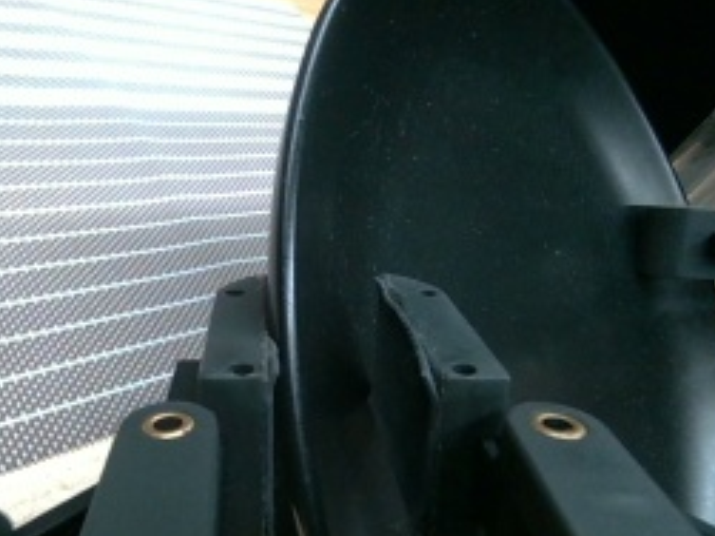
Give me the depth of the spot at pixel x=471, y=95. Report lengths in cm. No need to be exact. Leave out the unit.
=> 18
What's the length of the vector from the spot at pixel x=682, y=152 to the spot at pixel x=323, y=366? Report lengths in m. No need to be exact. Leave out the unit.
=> 0.33
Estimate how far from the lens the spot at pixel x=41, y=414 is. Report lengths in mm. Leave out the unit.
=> 151
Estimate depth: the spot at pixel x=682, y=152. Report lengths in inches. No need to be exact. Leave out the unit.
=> 14
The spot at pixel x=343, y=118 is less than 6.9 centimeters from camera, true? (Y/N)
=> N
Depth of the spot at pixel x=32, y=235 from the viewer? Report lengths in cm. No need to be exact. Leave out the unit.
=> 19
